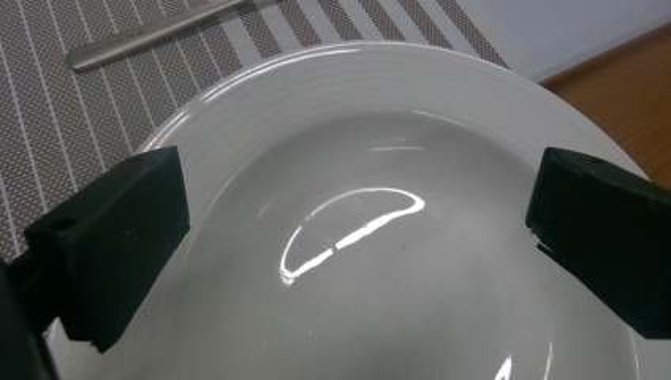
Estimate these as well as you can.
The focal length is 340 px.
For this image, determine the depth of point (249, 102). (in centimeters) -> Roughly 12.9 centimeters.
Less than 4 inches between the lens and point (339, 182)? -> No.
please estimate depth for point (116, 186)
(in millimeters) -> Roughly 65 millimeters.
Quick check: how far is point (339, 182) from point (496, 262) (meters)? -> Roughly 0.075 meters.
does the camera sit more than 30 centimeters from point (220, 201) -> No.
